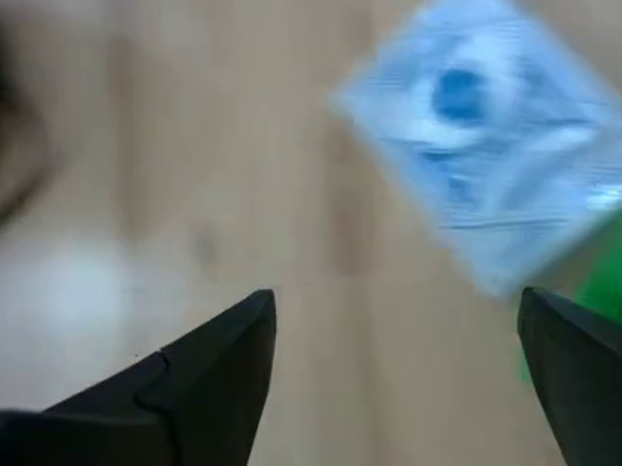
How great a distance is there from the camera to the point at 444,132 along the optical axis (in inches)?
6.09

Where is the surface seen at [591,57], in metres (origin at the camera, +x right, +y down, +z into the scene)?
(0.093, -0.058, 0.151)

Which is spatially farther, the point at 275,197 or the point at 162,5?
the point at 162,5

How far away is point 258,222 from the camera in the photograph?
0.675 ft

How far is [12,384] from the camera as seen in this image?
0.872 feet

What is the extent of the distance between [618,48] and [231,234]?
160mm

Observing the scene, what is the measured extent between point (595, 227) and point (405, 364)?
0.08 metres

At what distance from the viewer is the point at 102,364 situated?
0.24 metres

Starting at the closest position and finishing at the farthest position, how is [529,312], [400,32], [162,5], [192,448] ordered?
[192,448] < [529,312] < [400,32] < [162,5]

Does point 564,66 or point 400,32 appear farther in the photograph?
point 400,32

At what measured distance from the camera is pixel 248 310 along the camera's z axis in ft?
0.31

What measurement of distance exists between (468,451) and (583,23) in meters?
0.15

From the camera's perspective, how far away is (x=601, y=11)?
5.94 inches

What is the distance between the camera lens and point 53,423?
42 millimetres

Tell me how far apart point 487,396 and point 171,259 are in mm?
145

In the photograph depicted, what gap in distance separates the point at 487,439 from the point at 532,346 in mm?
79

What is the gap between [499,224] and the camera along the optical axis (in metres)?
0.14

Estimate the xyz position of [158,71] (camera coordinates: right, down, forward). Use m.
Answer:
(-0.072, -0.077, 0.237)

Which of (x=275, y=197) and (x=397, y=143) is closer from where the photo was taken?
(x=397, y=143)

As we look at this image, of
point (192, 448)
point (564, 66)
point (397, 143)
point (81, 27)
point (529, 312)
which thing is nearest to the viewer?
point (192, 448)

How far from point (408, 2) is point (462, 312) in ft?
0.39

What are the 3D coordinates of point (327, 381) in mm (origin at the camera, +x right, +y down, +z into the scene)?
(7, 57, 186)

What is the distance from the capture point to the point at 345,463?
181 millimetres
